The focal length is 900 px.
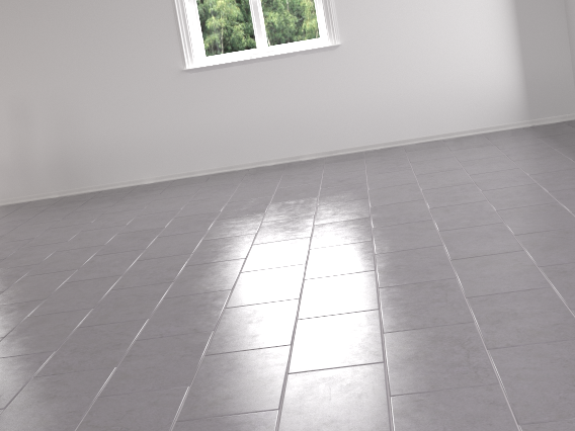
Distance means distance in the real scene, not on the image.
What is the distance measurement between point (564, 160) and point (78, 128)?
3.80m

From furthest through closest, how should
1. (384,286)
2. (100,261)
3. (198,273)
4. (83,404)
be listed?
(100,261)
(198,273)
(384,286)
(83,404)

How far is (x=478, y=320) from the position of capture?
2.99m

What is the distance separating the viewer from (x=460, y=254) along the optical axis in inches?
149

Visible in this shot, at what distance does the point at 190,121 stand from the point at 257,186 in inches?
45.7

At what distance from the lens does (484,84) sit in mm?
6867

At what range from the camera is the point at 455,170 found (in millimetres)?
5631

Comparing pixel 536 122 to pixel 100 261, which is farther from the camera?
pixel 536 122

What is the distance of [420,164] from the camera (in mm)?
6046

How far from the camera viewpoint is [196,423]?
8.37 ft

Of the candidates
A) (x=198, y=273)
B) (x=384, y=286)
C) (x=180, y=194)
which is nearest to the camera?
(x=384, y=286)

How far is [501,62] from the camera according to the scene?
22.4 feet

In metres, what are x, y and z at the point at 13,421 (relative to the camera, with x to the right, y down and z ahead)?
(-0.84, 0.63, 2.77)

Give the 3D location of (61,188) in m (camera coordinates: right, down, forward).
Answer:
(-1.85, -0.22, 7.28)

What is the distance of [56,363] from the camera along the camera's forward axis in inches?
128

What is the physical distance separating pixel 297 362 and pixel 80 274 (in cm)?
196

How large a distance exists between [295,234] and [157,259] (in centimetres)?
71

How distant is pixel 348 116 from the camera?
6.99m

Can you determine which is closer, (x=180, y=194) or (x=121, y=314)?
(x=121, y=314)

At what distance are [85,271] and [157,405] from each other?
1.97 m

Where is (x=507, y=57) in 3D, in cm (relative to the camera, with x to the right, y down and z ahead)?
(168, -121, 681)

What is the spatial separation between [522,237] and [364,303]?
3.03ft

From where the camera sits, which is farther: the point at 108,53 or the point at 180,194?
the point at 108,53
